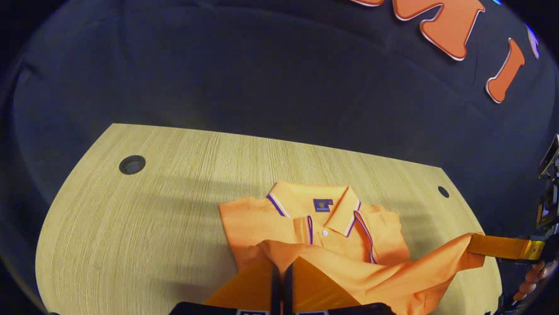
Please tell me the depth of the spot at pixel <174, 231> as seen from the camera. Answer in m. 0.241 metres.
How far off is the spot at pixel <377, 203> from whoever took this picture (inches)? 14.9 inches.
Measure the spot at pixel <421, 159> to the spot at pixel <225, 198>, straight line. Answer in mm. 594 millimetres.
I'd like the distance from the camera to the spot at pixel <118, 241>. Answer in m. 0.194 metres.
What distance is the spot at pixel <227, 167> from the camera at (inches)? 15.0 inches.
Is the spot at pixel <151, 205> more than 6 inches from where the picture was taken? Yes.
